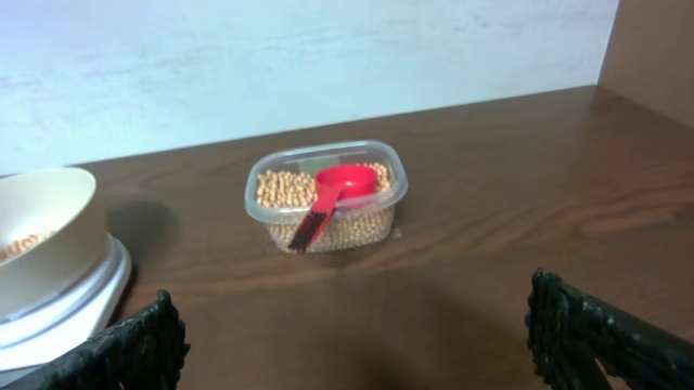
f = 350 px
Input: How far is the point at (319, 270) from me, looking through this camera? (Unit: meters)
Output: 0.350 meters
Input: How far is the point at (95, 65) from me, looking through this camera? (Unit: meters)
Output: 0.520 meters
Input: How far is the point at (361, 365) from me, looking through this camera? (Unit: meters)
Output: 0.267 meters
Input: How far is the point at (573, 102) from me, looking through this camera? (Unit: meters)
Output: 0.600 meters
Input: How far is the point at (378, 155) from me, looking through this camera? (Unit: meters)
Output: 0.390 meters
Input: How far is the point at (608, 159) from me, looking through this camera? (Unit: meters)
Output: 0.452 meters
